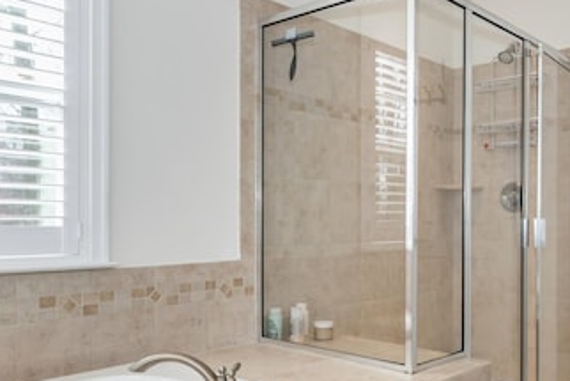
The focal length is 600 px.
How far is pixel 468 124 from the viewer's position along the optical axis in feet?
7.69

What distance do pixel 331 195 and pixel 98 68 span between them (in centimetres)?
98

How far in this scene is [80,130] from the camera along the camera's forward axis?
85.6 inches

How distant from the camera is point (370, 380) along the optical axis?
2002mm

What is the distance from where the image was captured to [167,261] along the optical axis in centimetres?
238

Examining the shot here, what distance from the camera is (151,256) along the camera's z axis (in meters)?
2.33

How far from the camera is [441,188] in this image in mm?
2254

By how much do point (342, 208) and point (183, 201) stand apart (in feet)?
2.05

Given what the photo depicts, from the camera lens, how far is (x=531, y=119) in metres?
2.70

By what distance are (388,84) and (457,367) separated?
3.60 feet

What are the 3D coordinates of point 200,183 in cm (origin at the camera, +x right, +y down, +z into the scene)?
(-32, -3, 249)

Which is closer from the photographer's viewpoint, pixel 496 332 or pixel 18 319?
pixel 18 319

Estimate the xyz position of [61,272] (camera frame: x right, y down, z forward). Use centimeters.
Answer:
(-71, 27, 211)

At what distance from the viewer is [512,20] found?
11.4ft

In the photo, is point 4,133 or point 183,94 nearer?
point 4,133

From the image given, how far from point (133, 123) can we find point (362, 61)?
894 millimetres

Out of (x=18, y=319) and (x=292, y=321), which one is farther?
(x=292, y=321)

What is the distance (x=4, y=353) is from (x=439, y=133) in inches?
63.7

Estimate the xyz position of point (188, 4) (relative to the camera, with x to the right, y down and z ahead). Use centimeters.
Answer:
(-36, -72, 247)

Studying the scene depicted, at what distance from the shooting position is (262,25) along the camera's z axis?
2.69 meters

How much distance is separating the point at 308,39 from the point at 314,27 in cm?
6
